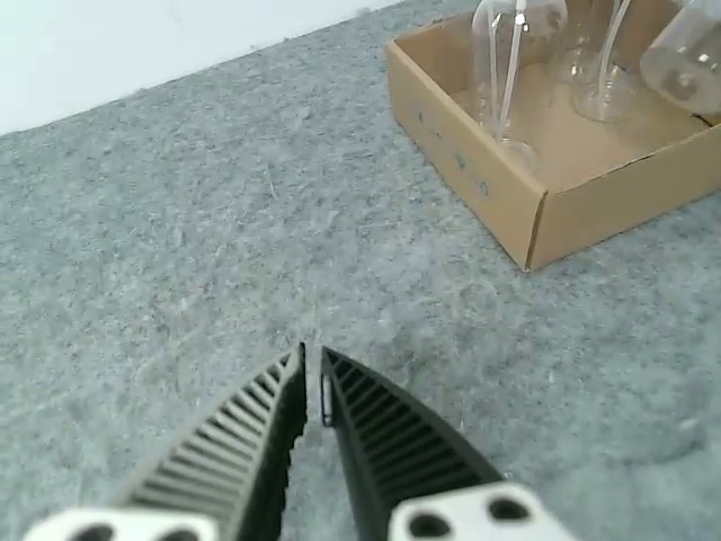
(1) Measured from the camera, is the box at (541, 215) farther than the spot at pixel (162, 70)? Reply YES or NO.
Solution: NO
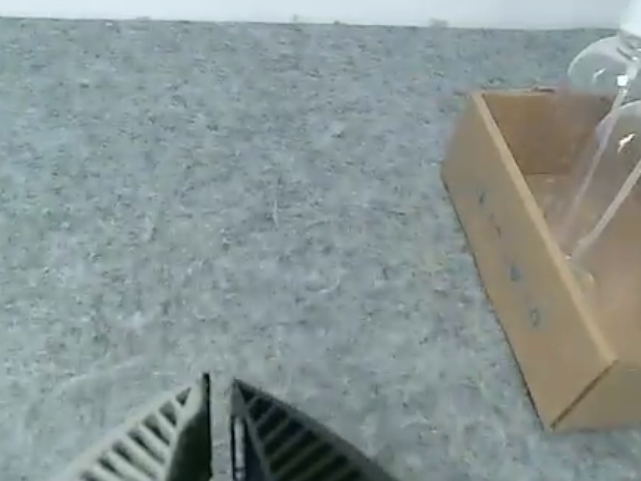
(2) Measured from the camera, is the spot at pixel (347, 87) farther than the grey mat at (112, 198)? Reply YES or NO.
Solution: YES
